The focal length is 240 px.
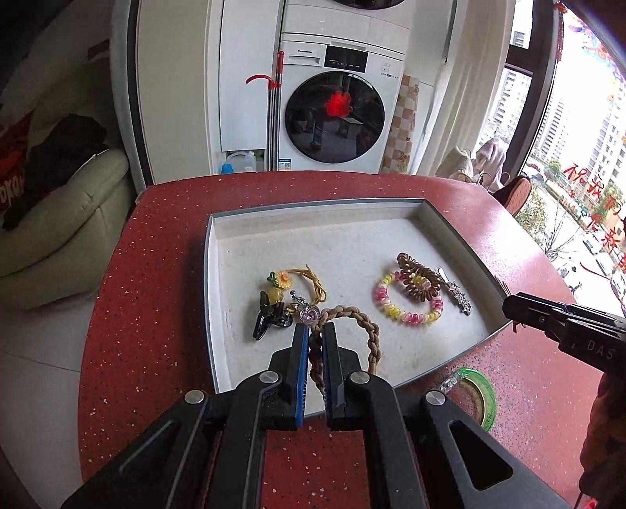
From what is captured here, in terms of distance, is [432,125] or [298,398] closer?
[298,398]

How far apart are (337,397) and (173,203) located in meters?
0.363

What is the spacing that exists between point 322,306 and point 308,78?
3.485ft

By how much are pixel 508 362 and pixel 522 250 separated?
10.86 inches

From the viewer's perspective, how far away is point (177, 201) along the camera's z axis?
31.9 centimetres

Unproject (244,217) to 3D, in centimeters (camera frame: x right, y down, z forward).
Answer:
(-7.8, -5.6, 25.5)

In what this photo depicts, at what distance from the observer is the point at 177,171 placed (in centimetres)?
77.9

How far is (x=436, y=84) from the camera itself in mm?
1023

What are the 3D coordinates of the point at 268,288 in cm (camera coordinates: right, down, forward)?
(-4.5, 1.9, 22.6)

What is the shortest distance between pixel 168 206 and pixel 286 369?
33.7cm

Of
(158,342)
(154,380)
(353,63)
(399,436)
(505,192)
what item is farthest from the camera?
(353,63)

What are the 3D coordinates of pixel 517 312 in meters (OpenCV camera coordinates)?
(0.152, 0.033, 0.133)

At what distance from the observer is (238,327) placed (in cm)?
19.6

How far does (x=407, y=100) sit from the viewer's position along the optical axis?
1010mm

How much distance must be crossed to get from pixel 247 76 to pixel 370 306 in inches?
43.64

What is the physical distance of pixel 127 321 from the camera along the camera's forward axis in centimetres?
18.3

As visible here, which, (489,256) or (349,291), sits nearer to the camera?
(349,291)

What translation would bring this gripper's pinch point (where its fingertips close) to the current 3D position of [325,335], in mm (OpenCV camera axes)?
(4, -6, -28)

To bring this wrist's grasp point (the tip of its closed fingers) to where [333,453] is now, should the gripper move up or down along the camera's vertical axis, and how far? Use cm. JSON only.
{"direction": "down", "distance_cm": 9.9}

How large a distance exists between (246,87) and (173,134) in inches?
16.56

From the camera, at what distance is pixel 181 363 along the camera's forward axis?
0.554 ft

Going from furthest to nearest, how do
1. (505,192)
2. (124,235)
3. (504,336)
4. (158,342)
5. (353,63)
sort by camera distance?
(353,63), (505,192), (124,235), (504,336), (158,342)

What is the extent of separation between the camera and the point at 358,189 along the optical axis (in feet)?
1.248

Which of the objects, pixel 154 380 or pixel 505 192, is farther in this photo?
pixel 505 192

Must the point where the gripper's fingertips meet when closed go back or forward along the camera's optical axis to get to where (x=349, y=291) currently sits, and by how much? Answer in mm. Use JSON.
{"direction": "forward", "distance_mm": 102}

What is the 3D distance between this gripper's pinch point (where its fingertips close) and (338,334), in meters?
0.077

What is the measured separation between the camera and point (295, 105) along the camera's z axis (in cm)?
92.0
